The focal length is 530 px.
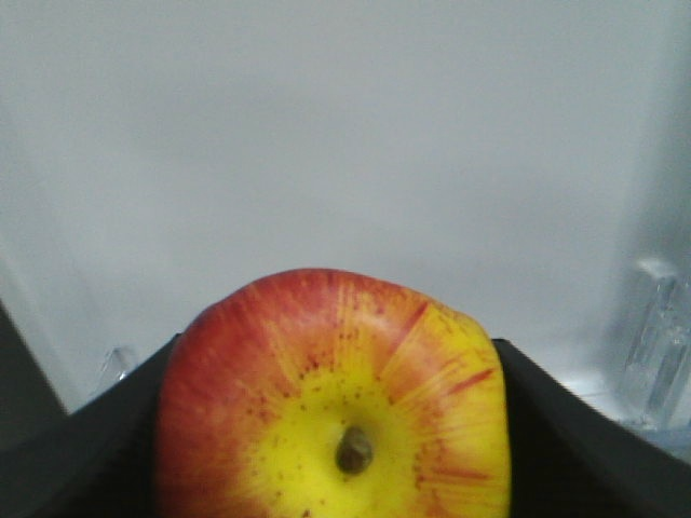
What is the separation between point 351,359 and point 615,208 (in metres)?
0.195

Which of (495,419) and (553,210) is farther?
(553,210)

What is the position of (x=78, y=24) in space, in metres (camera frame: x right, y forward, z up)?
(-0.092, 0.188, 0.076)

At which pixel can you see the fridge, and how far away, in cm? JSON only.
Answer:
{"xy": [346, 140], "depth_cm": 21.3}

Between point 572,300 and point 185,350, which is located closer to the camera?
point 185,350

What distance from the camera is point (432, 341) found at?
0.087 m

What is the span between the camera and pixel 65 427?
0.259ft

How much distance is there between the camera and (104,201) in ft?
0.725

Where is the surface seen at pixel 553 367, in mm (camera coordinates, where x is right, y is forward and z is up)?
(111, 283, -66)

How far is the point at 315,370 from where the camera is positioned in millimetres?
85

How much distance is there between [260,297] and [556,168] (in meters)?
0.174

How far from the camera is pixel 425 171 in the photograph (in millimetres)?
221

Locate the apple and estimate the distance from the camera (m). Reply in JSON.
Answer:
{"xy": [334, 398], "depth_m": 0.085}

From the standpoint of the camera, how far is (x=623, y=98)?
0.212 metres

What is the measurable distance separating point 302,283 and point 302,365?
0.015m

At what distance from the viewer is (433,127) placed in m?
0.212

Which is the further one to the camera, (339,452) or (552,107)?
(552,107)

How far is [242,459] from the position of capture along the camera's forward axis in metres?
0.079

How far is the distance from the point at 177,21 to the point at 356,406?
0.159 metres
